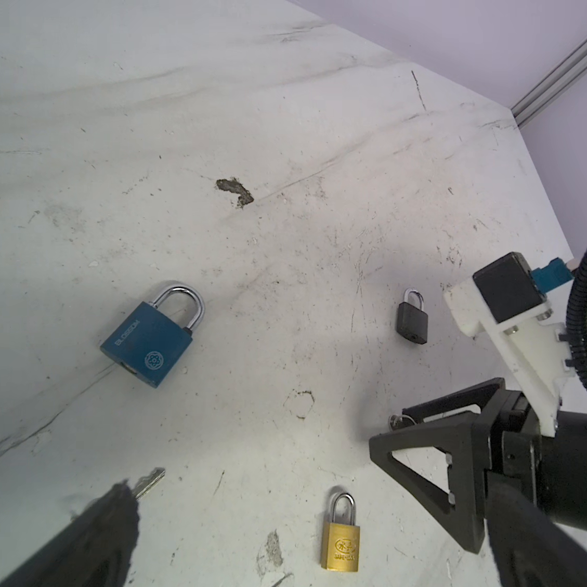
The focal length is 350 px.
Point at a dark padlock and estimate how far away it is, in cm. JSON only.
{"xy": [146, 345], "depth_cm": 20.6}
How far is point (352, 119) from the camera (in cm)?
40.8
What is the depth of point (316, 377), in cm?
27.0
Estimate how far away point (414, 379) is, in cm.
31.9
